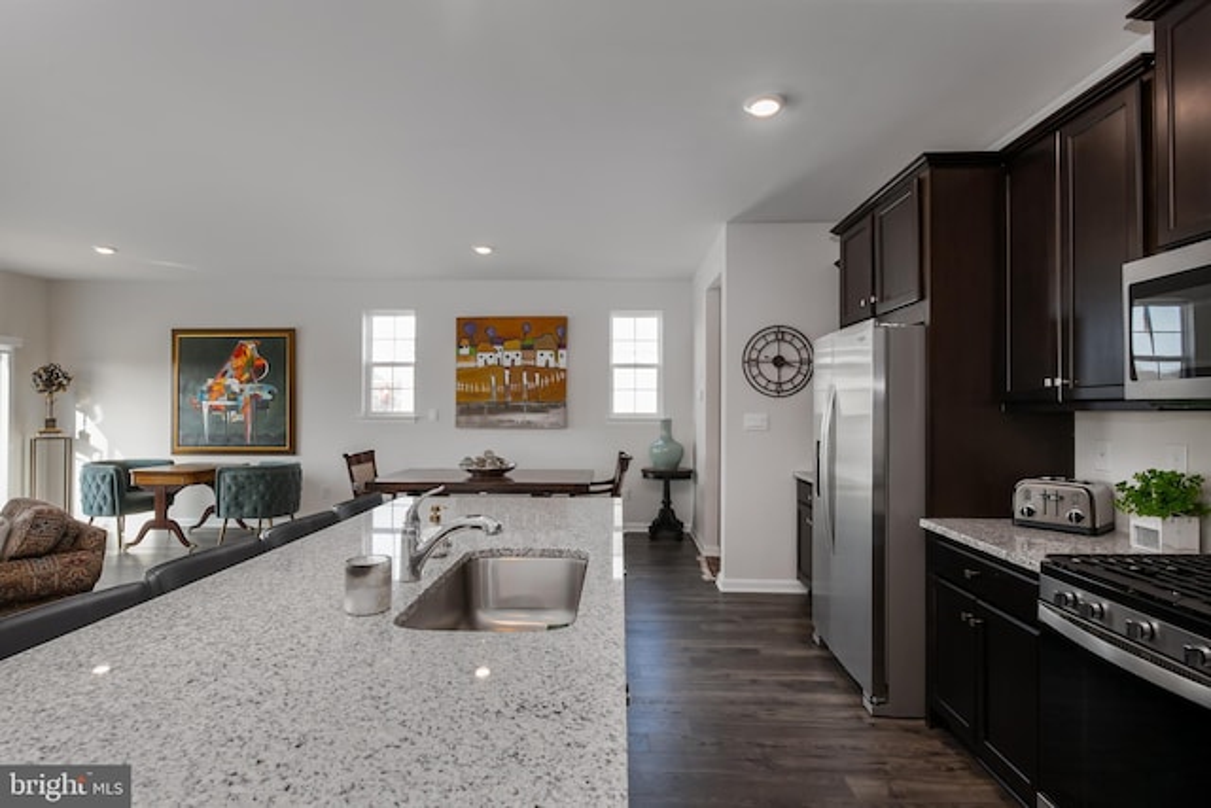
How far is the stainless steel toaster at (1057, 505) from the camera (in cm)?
222.1
